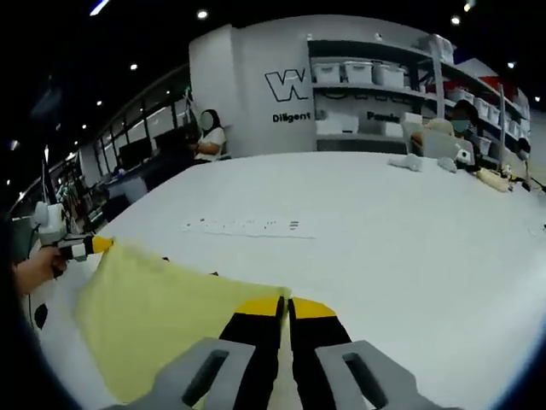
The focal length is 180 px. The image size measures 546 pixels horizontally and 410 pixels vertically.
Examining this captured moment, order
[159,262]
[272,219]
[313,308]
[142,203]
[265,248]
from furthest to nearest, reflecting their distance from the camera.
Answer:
[142,203] → [272,219] → [265,248] → [159,262] → [313,308]

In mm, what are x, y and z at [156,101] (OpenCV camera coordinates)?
(-2723, -2424, 2588)

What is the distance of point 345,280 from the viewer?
0.649 feet

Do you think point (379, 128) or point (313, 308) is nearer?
point (313, 308)

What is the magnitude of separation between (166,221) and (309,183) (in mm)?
386

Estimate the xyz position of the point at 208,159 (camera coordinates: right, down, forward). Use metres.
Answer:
(-0.828, -0.606, 1.822)

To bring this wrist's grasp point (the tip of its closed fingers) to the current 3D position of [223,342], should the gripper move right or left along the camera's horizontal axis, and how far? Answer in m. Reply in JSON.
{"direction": "left", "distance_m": 0.035}

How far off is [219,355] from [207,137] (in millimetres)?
2236

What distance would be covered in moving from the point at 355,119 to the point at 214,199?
1.988 m

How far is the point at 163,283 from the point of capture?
0.158 metres

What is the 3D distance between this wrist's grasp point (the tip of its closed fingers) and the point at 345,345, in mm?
75

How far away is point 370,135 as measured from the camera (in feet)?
5.168

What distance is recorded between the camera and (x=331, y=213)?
33.1 centimetres

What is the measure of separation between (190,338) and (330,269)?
181mm

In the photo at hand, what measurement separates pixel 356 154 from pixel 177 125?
11.683 feet

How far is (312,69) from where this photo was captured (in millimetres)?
1433

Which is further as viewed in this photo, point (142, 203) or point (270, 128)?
point (270, 128)

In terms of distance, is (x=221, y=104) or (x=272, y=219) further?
(x=221, y=104)

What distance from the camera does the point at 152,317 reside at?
13.4 cm

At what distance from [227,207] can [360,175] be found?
1.248ft

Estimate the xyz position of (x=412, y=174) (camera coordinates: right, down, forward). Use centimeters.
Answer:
(42.0, -12.7, 46.6)

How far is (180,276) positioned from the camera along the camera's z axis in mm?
158

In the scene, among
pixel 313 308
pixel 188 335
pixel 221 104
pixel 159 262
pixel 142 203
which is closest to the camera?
pixel 313 308

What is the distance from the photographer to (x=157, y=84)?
92.96 inches

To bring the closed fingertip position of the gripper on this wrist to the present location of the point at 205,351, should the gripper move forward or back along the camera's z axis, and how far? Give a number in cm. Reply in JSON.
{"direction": "back", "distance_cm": 8.0}

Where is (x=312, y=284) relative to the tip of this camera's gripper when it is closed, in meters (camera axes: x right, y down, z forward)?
(0.024, 0.028, 0.074)

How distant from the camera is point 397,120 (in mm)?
1888
